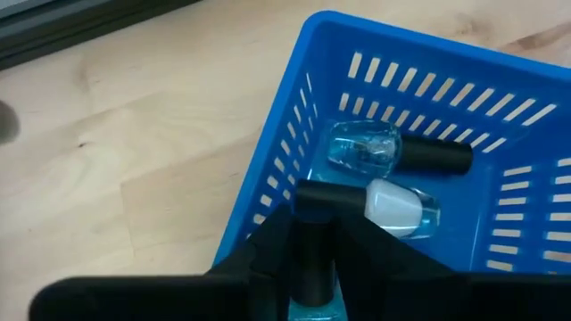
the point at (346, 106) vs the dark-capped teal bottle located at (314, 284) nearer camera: dark-capped teal bottle located at (314, 284)
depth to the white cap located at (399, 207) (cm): 12.4
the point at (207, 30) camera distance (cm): 17.2
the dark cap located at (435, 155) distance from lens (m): 0.132
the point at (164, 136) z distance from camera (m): 0.157
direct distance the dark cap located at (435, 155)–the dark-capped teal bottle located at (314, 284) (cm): 8.2
